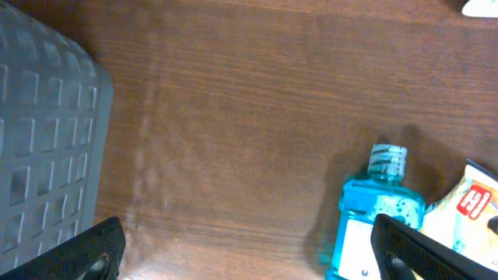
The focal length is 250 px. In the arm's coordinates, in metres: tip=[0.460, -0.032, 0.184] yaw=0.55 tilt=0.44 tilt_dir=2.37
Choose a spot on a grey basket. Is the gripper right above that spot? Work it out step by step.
Grey basket: pixel (56, 85)
Spot straight below the gripper: (268, 164)
Error right in the image ≈ -0.177 m
Error up in the image ≈ 0.075 m
Image right, in the arm's axes = (cos(yaw), sin(yaw)) = (cos(0.55), sin(0.55)) = (0.853, 0.523)
Image up, in the arm's axes = (-sin(yaw), cos(yaw)) = (-0.523, 0.853)
Move = error right × image right + error up × image up = -0.177 × (0.853, 0.523) + 0.075 × (-0.523, 0.853) = (-0.190, -0.029) m
Target = tip + move = (0.460, -0.032) + (-0.190, -0.029) = (0.270, -0.061) m
Distance to move = √((-0.190)² + (-0.029)²) = 0.192 m
Lined up (within 0.02 m)? 0.192 ≥ 0.02, so no
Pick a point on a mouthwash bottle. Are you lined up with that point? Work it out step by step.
Mouthwash bottle: pixel (374, 195)
Spot straight below the gripper: (268, 164)
Error right in the image ≈ 0.104 m
Error up in the image ≈ -0.022 m
Image right, in the arm's axes = (cos(yaw), sin(yaw)) = (cos(0.55), sin(0.55)) = (0.853, 0.523)
Image up, in the arm's axes = (-sin(yaw), cos(yaw)) = (-0.523, 0.853)
Move = error right × image right + error up × image up = 0.104 × (0.853, 0.523) + (-0.022) × (-0.523, 0.853) = (0.100, 0.036) m
Target = tip + move = (0.460, -0.032) + (0.100, 0.036) = (0.560, 0.004) m
Distance to move = √(0.100² + 0.036²) = 0.106 m
Lined up (within 0.02 m)? 0.106 ≥ 0.02, so no
